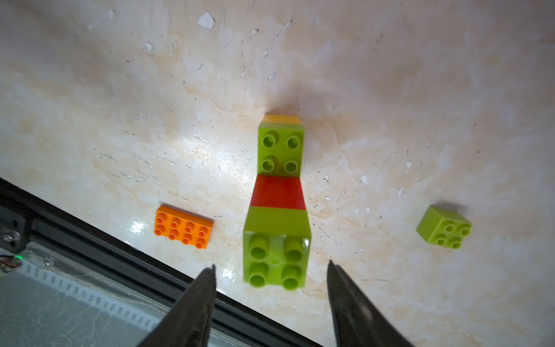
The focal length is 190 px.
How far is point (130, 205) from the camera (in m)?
0.225
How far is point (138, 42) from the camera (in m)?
0.166
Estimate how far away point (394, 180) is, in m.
0.199
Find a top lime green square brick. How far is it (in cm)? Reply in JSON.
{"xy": [276, 258], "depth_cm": 9.1}
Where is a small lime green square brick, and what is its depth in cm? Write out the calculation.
Position in the image: (444, 227)
Opposite edges: (440, 245), (448, 210)
Size in the image = √((448 − 440)² + (245 − 210)²) = 36 px
True size ≈ 3.5 cm
Distance = focal length × true size / size in the image = 190 × 3.5 / 36 = 18.5 cm
